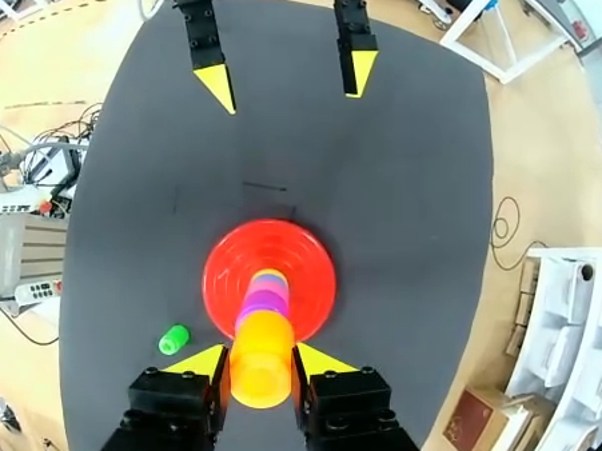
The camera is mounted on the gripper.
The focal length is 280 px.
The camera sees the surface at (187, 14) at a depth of 5.4 inches.
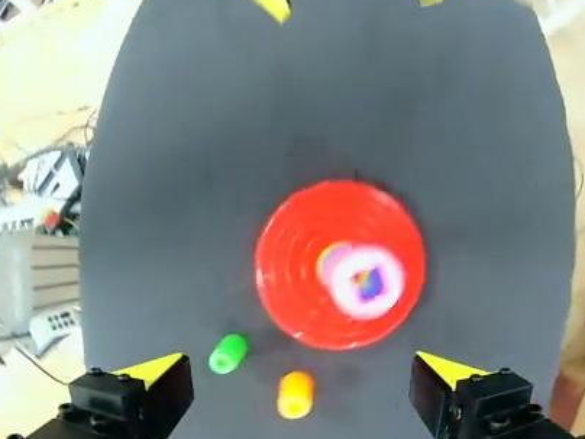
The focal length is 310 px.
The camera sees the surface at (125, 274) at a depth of 13.0 inches.
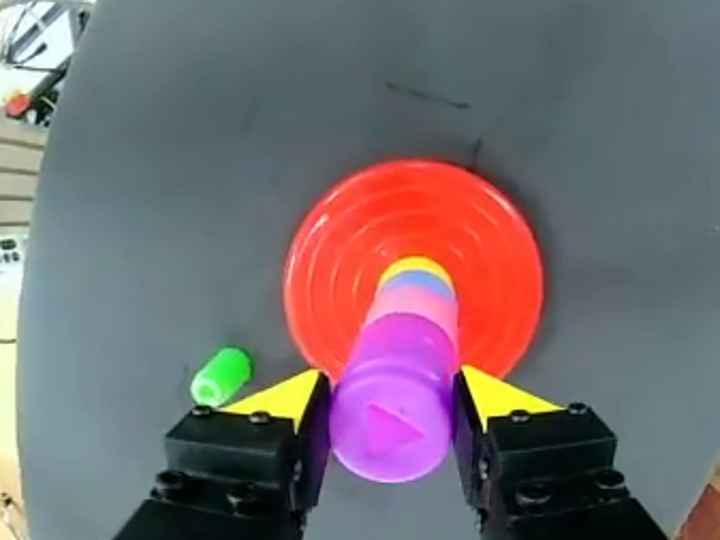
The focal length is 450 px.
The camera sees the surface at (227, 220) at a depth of 12.3 inches.
